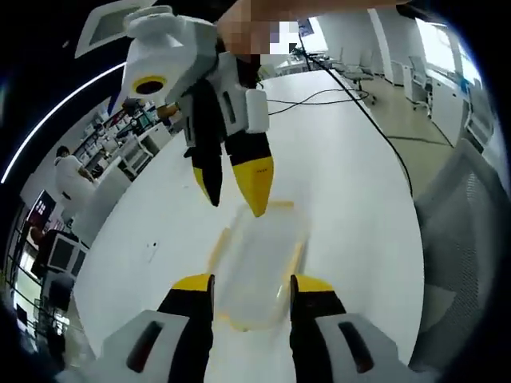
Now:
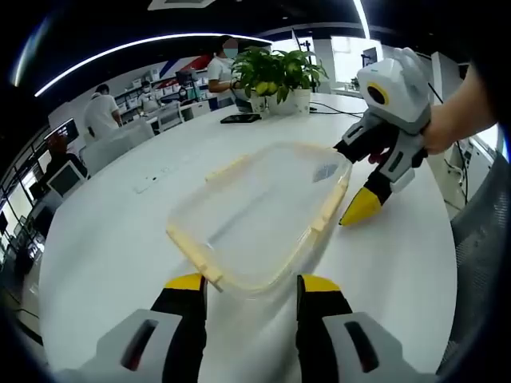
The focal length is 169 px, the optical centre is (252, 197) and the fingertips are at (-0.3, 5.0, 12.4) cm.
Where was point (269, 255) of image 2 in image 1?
[268, 292]
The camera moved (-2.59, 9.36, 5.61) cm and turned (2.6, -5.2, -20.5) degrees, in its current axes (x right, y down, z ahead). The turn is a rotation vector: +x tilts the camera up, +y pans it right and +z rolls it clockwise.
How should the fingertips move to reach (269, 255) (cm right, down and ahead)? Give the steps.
Match in image 1: (268, 292)
Lens distortion: too large to triangulate
Depth by eye ≈ 15.0 cm
Right of the camera ≈ 1.6 cm
Down from the camera ≈ 5.4 cm
From the fingertips = (right, down, depth) - fingertips = (1.6, 5.4, 15.0) - (-0.3, 5.0, 12.4) = (1.9, 0.4, 2.6) cm
Would the fingertips close on that exact spot? no
